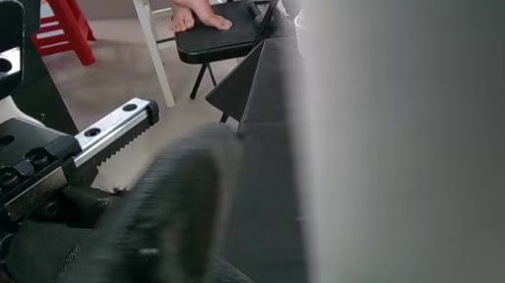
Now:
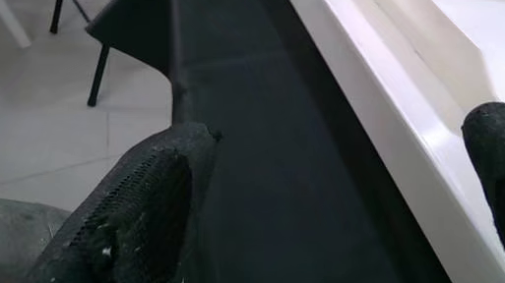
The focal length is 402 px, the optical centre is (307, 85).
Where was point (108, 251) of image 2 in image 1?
on the gripper
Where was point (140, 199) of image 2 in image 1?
on the gripper
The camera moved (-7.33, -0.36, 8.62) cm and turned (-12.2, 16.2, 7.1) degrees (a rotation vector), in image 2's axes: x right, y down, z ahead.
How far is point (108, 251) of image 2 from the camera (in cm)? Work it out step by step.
In image 1: it moves with the camera, so can't triangulate
Depth by eye ≈ 5.9 cm
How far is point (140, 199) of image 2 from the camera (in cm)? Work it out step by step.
In image 1: it moves with the camera, so can't triangulate
Depth by eye ≈ 6.7 cm
